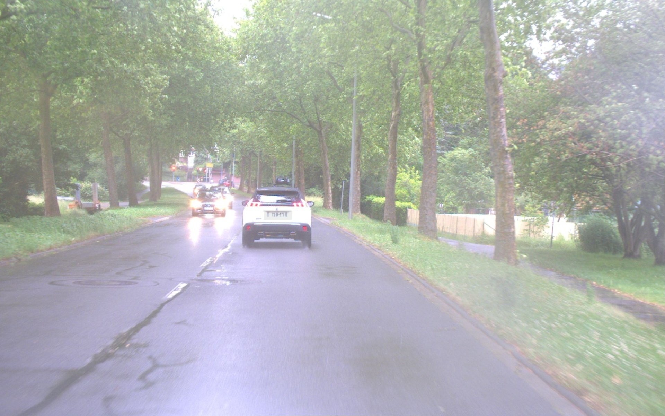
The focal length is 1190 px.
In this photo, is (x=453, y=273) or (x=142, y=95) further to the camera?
(x=142, y=95)

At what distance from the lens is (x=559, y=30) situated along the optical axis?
34.7 metres

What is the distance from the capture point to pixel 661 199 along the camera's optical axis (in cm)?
4292

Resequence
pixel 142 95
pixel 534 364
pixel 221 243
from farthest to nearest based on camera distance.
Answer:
pixel 142 95 → pixel 221 243 → pixel 534 364

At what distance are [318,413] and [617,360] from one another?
2845 millimetres

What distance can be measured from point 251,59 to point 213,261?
44.7 m

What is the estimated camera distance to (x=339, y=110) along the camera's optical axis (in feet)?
224

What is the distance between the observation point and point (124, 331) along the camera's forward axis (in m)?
12.5

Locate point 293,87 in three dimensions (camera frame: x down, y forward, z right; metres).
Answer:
(-7.44, 76.85, -2.36)

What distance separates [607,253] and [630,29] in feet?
66.6

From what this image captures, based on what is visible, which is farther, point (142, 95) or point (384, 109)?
point (384, 109)

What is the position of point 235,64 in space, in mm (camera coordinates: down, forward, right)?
(-7813, 67129, -5396)

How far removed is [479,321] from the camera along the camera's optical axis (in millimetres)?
13939

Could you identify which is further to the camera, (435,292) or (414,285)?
(414,285)

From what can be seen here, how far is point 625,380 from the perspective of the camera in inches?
336

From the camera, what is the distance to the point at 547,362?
10.3 metres

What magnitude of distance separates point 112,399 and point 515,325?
215 inches

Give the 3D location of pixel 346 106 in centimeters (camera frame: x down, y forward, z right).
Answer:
(-556, 6836, 94)

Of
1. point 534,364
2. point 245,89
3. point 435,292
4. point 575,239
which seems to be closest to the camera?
point 534,364

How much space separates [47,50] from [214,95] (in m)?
25.9

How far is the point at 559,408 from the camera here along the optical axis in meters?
8.62

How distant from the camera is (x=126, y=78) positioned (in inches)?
1678

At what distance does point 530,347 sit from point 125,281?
8966 mm
